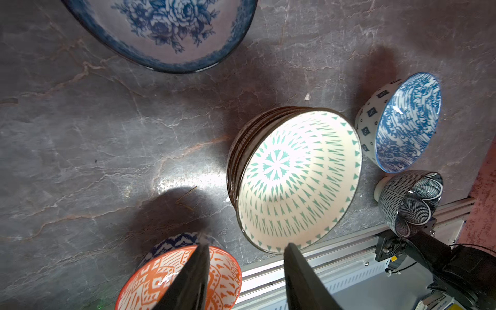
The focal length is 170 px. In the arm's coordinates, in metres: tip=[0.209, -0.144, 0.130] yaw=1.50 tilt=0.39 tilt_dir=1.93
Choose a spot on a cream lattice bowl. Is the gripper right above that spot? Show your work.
Cream lattice bowl: pixel (292, 191)
Going straight down, the gripper lands at: (209, 169)
Offset right in the picture ≈ 0.080 m
Offset up in the picture ≈ -0.017 m
Picture right, in the arm's axes = (cos(yaw), sin(yaw)) = (cos(1.50), sin(1.50)) = (0.071, 0.997)
Picture up, in the arm's axes = (-sin(yaw), cos(yaw)) = (-0.997, 0.071)
Move = offset right · picture right + offset up · picture up = 0.080 · (0.071, 0.997) + (-0.017) · (-0.997, 0.071) = (0.023, 0.079) m
Target = tip + move = (0.209, -0.144) + (0.023, 0.079) = (0.232, -0.065) m
Length of the move = √(0.023² + 0.079²) = 0.082 m
Lined up (within 0.02 m)? 0.082 ≥ 0.02, so no
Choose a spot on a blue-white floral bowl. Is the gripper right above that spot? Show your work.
Blue-white floral bowl: pixel (396, 117)
Going straight down, the gripper lands at: (209, 169)
Offset right in the picture ≈ 0.282 m
Offset up in the picture ≈ 0.045 m
Picture right, in the arm's axes = (cos(yaw), sin(yaw)) = (cos(1.50), sin(1.50)) = (0.071, 0.997)
Picture up, in the arm's axes = (-sin(yaw), cos(yaw)) = (-0.997, 0.071)
Move = offset right · picture right + offset up · picture up = 0.282 · (0.071, 0.997) + 0.045 · (-0.997, 0.071) = (-0.025, 0.284) m
Target = tip + move = (0.209, -0.144) + (-0.025, 0.284) = (0.184, 0.140) m
Length of the move = √((-0.025)² + 0.284²) = 0.285 m
Lined up (within 0.02 m)? 0.285 ≥ 0.02, so no
